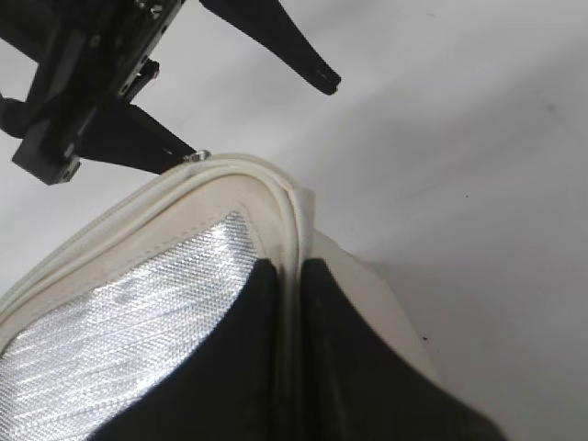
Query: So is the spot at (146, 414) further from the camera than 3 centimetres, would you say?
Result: yes
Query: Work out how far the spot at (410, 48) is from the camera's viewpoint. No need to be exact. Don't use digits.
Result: twenty-nine centimetres
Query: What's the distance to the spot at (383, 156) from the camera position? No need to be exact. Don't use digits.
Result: twenty-seven centimetres
